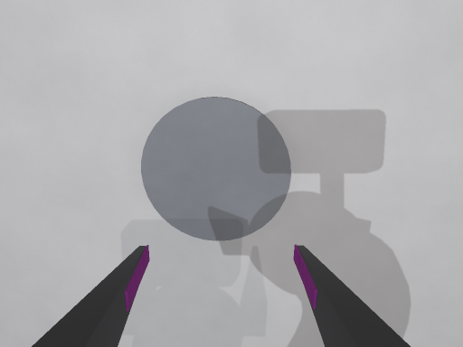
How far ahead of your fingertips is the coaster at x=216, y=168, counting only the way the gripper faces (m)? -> 0.089
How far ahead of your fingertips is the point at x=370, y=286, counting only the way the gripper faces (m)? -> 0.086
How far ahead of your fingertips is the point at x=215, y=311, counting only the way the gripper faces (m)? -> 0.097
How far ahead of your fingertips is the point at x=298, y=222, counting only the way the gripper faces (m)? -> 0.089
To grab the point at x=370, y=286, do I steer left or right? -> right
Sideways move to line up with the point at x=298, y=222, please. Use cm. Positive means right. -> 5.6
